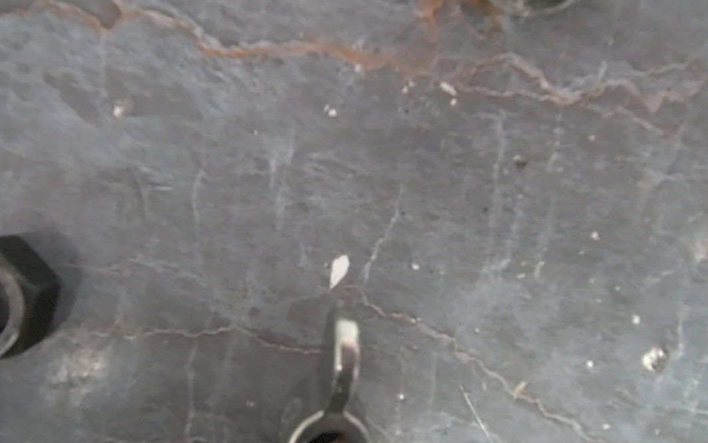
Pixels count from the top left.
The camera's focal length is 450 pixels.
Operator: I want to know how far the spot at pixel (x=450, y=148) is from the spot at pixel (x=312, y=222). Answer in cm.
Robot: 3.3 centimetres
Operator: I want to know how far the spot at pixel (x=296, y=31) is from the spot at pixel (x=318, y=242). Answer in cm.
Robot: 4.0 centimetres
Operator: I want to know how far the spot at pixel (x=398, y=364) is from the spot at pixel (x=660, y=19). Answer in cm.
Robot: 9.2 centimetres
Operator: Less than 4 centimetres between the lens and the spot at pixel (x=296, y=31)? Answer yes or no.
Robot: no
